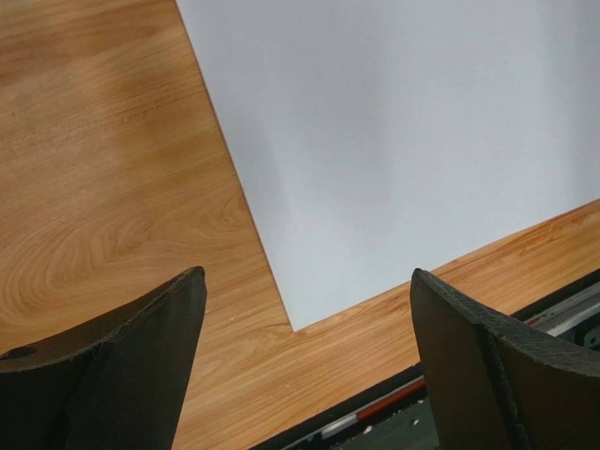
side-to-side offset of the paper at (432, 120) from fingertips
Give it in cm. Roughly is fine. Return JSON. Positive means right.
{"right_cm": 7}

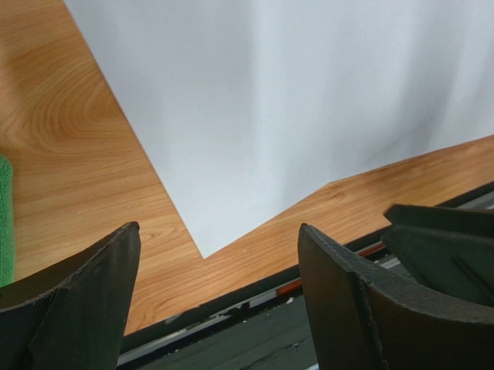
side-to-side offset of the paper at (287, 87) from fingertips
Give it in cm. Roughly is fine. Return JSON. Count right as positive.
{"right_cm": 4}

